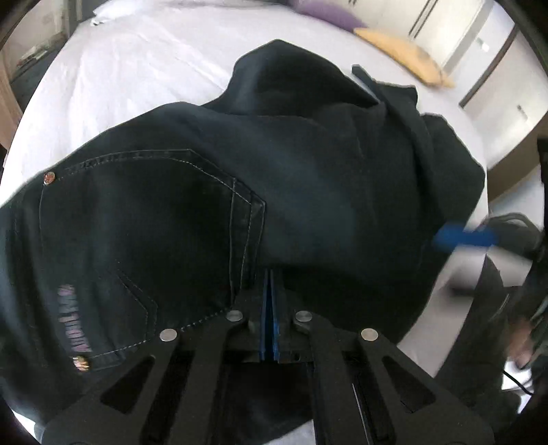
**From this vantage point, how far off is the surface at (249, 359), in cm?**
6.5

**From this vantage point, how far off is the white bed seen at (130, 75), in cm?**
30.1

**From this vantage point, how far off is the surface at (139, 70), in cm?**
31.4

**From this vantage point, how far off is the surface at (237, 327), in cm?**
7.6

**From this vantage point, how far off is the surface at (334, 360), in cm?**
5.5

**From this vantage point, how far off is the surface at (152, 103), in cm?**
27.5

